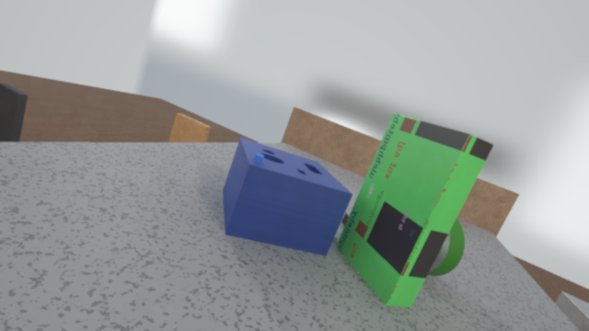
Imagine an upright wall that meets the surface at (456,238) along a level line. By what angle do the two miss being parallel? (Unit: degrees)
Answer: 31
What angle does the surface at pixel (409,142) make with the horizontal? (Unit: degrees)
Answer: 90
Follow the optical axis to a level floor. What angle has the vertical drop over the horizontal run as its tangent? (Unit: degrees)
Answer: 11
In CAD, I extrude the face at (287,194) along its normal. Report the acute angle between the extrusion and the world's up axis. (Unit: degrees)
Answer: 90
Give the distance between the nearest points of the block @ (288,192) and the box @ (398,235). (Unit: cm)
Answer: 2.3
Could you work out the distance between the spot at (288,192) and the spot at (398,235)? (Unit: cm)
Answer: 11.1
